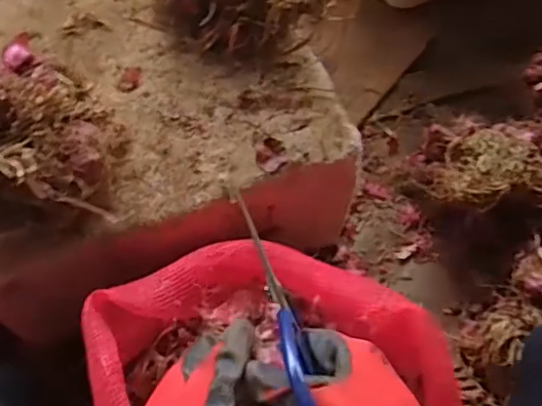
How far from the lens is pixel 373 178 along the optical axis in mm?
994

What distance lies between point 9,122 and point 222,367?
312 millimetres

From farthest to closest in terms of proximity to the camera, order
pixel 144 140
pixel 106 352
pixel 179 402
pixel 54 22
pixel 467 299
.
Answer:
pixel 467 299
pixel 54 22
pixel 144 140
pixel 106 352
pixel 179 402

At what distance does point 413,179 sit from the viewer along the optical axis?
3.207 feet

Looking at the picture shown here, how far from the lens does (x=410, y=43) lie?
112.0 cm

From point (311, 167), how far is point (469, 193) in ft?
0.941

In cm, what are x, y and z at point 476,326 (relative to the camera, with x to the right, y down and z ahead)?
(27.4, 16.5, 81.8)

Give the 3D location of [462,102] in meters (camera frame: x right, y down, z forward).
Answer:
(0.330, -0.177, 1.036)

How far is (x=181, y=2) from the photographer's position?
664 millimetres

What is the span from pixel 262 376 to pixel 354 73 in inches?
32.40

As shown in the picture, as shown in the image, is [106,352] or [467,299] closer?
[106,352]

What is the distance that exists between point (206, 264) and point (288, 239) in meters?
0.223

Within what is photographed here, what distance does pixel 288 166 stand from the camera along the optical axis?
0.632 m

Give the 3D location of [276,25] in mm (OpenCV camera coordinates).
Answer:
(6, -197, 634)

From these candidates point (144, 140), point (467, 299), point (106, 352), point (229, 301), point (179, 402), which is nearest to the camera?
point (179, 402)

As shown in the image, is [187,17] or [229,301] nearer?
[229,301]

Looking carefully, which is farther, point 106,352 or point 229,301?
point 229,301

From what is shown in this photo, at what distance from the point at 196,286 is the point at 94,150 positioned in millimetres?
162

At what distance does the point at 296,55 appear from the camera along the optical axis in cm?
68.8

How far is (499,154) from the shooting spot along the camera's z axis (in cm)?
83.6

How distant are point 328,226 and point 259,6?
1.003ft

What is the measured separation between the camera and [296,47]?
2.244ft

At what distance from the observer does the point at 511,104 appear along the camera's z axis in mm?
1007
